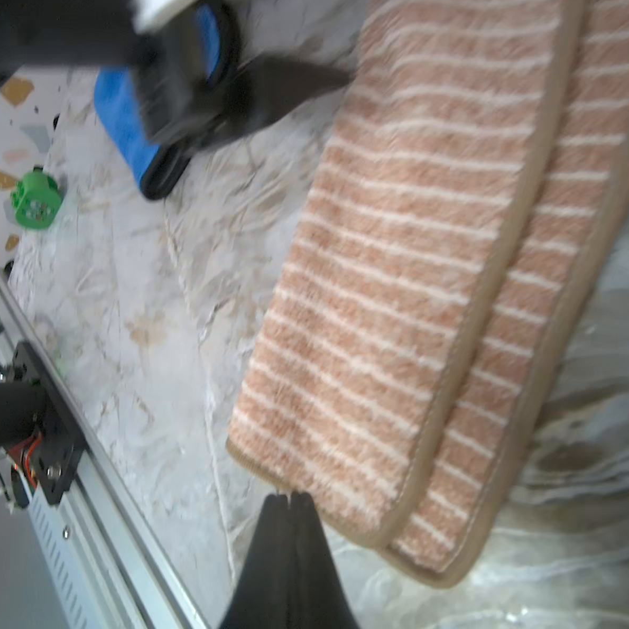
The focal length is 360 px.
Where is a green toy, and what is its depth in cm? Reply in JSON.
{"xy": [35, 202], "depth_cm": 42.8}
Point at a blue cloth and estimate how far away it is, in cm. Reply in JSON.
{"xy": [112, 92], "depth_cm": 34.2}
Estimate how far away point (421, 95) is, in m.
0.180
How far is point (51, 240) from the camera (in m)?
0.446
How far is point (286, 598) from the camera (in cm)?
6.1
